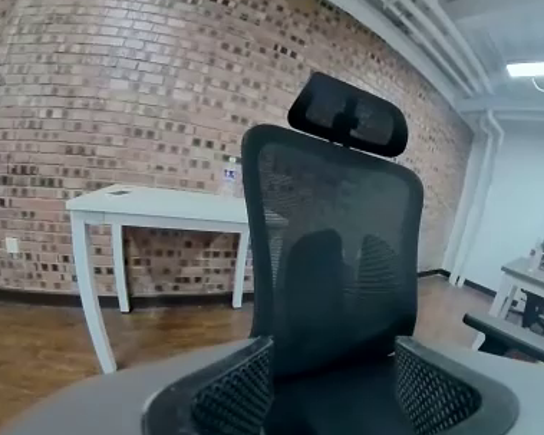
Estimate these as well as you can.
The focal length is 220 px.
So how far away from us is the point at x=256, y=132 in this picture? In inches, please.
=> Approx. 17.7 inches.
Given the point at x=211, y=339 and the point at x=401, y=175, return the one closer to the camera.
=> The point at x=401, y=175.
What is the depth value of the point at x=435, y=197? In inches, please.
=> Approx. 85.0 inches.
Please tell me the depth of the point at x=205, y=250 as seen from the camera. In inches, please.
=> Approx. 53.6 inches.
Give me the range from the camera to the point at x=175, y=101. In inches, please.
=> Approx. 44.8 inches.
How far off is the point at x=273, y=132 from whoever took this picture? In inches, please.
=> Approx. 18.3 inches.
